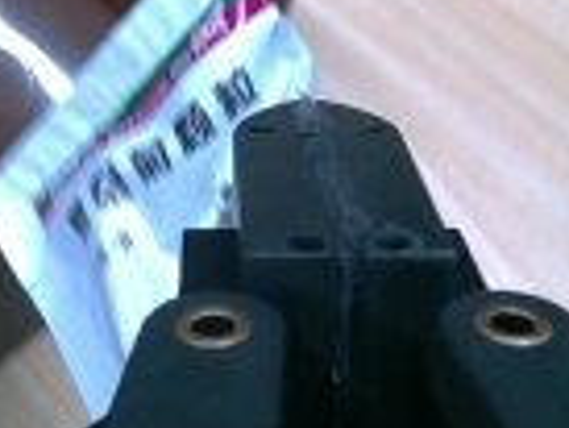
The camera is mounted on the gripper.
1. Order the sachet located at (126,159) and the spot at (76,64) by distance to the camera: which is closest?
A. the spot at (76,64)
B. the sachet located at (126,159)
B.
2. Which is the closer of the two, the spot at (238,392) or the spot at (64,230)?
A. the spot at (238,392)
B. the spot at (64,230)
A.
3. For this image, determine the depth of the spot at (471,126).
A. 277 millimeters
B. 581 millimeters
A.
4. From where the camera is, is the spot at (197,359) the more distant one compared to the spot at (76,409)?
A. No
B. Yes
A.
5. What depth does the camera see the spot at (85,234) at?
A. 215 millimeters
B. 106 millimeters
C. 151 millimeters
D. 306 millimeters
C.
